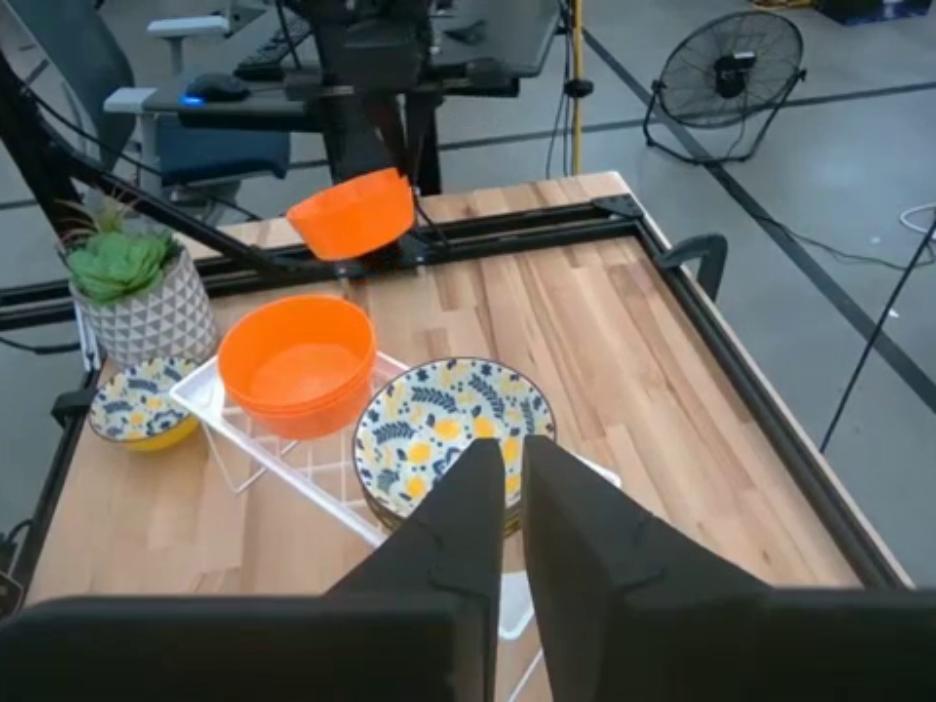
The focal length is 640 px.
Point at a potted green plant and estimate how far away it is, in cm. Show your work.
Position in the image: (135, 283)
Opposite edges: (104, 209), (165, 355)
Size in pixels = √((165 − 104)² + (355 − 209)²) = 158 px
Real size ≈ 17.4 cm
Depth = focal length × real size / size in pixels = 640 × 17.4 / 158 = 70.5 cm
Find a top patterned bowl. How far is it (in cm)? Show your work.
Position in the image: (461, 400)
Opposite edges: (354, 446), (555, 433)
Size in pixels = √((555 − 354)² + (446 − 433)²) = 201 px
Real size ≈ 12.6 cm
Depth = focal length × real size / size in pixels = 640 × 12.6 / 201 = 40.1 cm
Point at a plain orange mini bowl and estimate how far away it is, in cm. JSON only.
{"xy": [295, 359], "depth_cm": 52.4}
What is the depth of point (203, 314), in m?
0.760
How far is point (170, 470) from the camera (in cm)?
66.0
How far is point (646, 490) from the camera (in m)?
0.604
